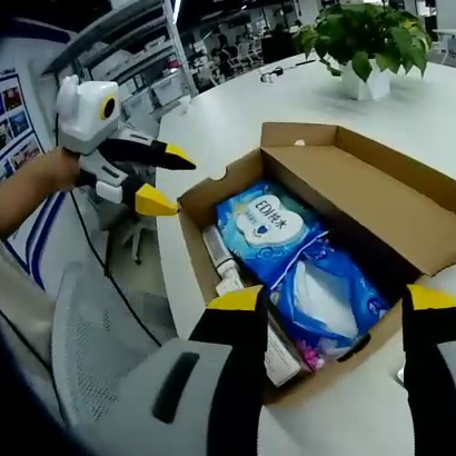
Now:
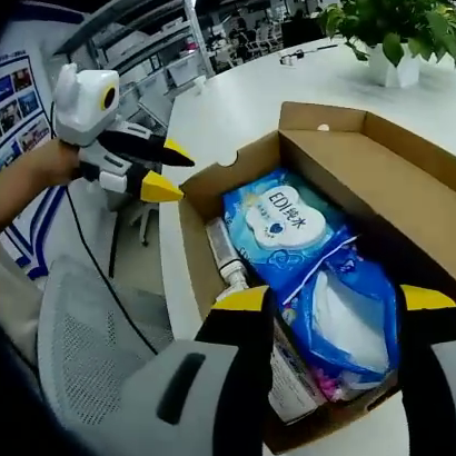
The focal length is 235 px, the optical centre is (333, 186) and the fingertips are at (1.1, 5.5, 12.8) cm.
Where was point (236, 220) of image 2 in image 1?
[228, 226]
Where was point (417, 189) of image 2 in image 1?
[380, 191]
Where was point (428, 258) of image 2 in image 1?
[386, 245]
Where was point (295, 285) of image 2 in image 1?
[279, 273]
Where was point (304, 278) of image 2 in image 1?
[286, 267]
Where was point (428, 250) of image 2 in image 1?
[386, 239]
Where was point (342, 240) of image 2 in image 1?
[316, 235]
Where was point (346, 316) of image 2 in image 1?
[322, 295]
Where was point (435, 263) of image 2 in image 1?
[391, 248]
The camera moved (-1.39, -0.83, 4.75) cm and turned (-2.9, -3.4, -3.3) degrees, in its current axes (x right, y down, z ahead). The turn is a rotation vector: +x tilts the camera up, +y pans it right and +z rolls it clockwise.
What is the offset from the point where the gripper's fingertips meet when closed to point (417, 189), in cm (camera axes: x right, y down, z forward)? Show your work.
Match in image 1: (380, 191)
Lens distortion: too large to triangulate
Depth by eye ~ 23.5 cm
Right of the camera ~ 8.8 cm
Down from the camera ~ 0.3 cm
Offset = (right, down, depth) - fingertips = (8.8, 0.3, 23.5) - (1.1, 5.5, 12.8) = (7.7, -5.2, 10.7) cm
Between the fingers? no
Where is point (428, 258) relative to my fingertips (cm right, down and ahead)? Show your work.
Match in image 1: (386, 245)
Lens distortion: too large to triangulate
Depth by eye ~ 14.0 cm
Right of the camera ~ 6.2 cm
Down from the camera ~ 4.8 cm
Offset = (right, down, depth) - fingertips = (6.2, 4.8, 14.0) - (1.1, 5.5, 12.8) = (5.1, -0.7, 1.2) cm
Between the fingers? no
